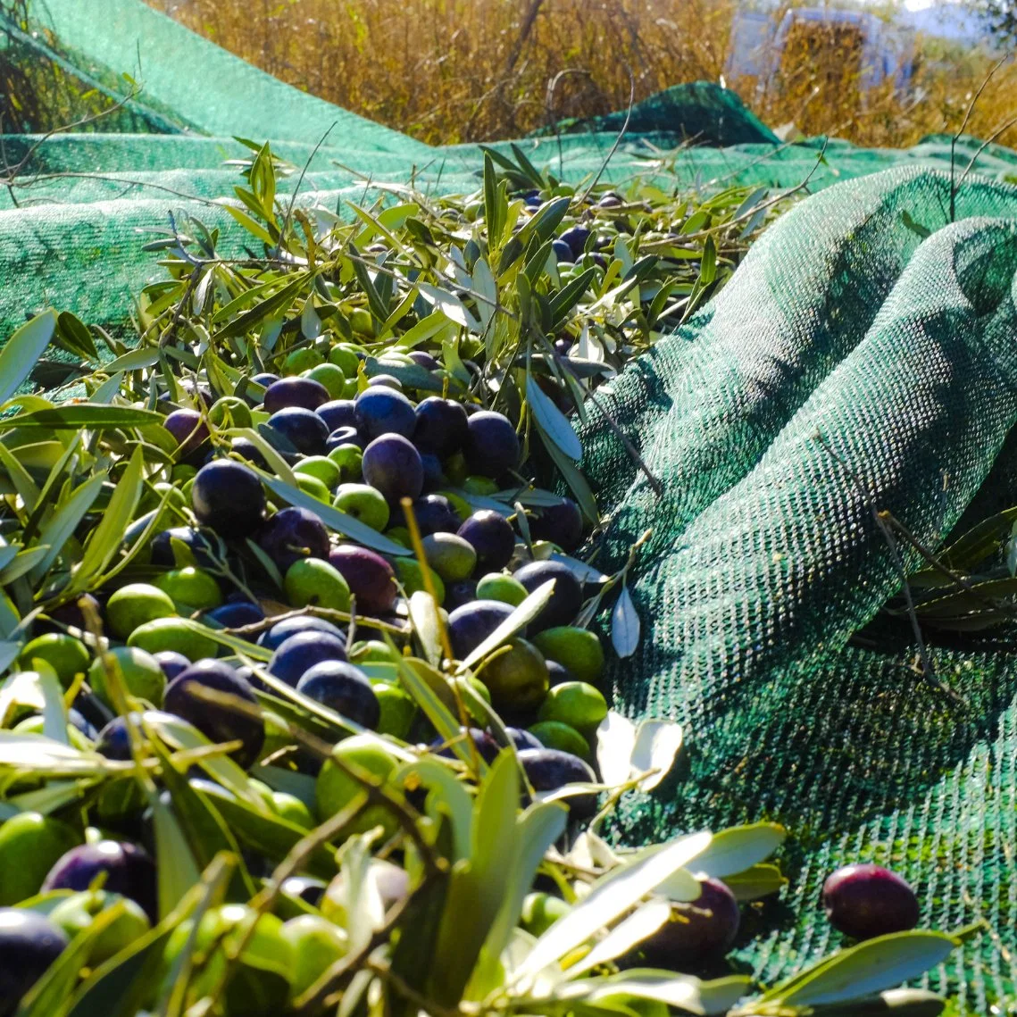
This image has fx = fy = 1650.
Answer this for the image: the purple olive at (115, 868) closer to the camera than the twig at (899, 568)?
Yep.
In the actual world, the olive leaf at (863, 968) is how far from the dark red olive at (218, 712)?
They're about 14.0cm apart.
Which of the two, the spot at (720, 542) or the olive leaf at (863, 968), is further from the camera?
Farther: the spot at (720, 542)
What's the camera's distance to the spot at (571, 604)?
About 47.9cm.
